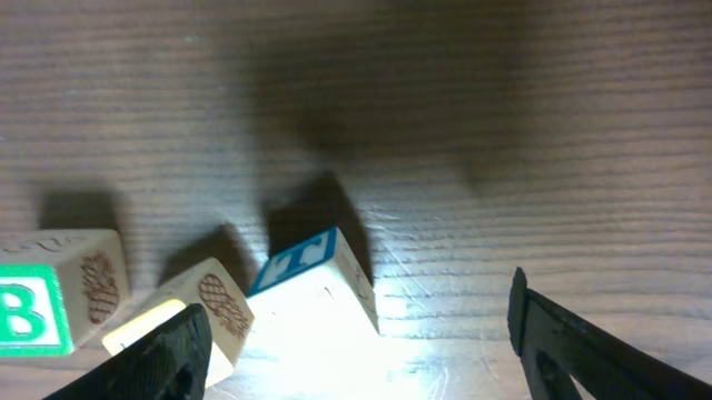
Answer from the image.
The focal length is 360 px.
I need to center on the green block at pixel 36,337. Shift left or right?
left

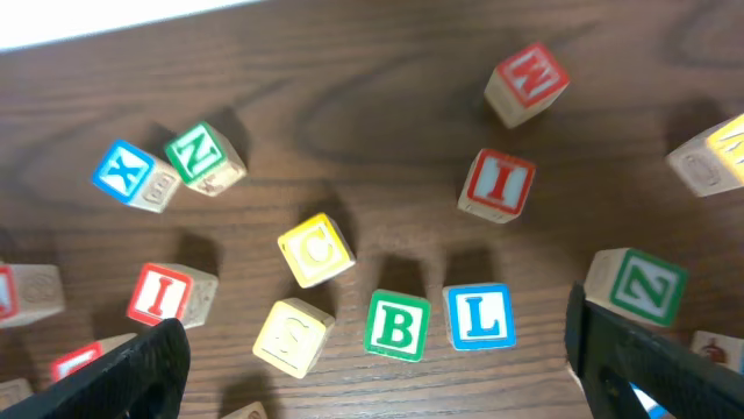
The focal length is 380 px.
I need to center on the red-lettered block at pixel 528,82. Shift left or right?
right

